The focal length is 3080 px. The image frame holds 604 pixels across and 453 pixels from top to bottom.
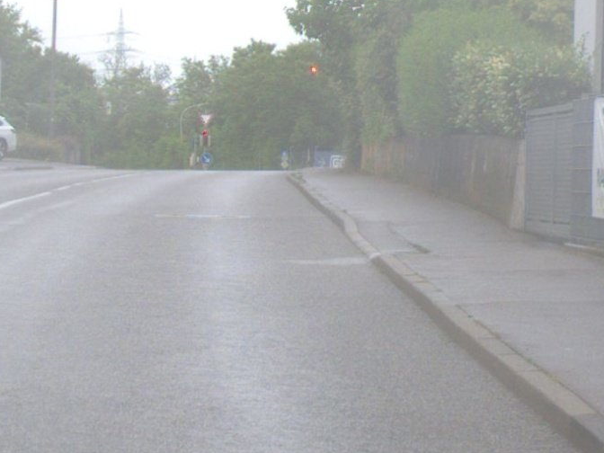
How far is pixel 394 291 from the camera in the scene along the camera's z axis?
23.5m

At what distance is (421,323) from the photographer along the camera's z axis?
20312 mm

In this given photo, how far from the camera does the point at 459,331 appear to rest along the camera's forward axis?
764 inches

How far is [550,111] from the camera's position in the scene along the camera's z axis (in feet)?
106

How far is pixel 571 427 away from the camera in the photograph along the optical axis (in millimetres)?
13737

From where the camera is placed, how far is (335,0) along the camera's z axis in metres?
72.2
